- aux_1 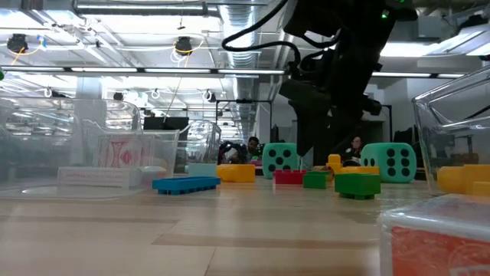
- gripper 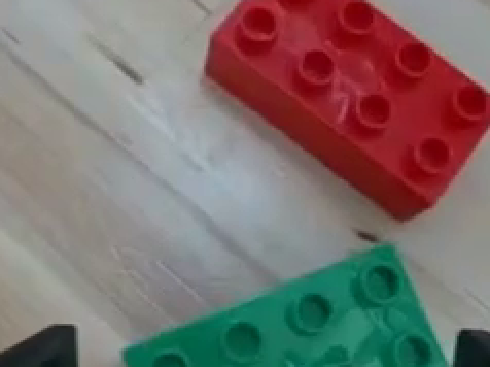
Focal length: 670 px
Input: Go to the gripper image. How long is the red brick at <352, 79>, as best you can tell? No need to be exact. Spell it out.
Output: six centimetres
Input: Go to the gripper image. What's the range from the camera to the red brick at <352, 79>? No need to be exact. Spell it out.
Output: fifteen centimetres
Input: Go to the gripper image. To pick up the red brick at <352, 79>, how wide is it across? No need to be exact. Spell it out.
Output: four centimetres
